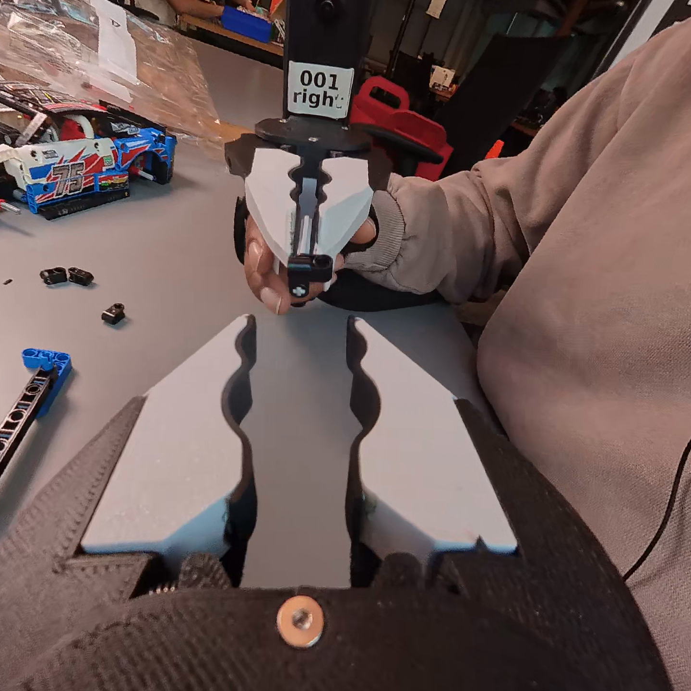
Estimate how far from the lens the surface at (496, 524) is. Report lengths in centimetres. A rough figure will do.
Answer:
Approximately 7 centimetres
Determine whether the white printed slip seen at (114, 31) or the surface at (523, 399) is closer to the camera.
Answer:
The surface at (523, 399)
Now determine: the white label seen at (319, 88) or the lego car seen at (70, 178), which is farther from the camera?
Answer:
The lego car
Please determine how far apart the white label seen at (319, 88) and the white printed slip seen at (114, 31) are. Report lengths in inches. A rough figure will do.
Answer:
Approximately 16 inches
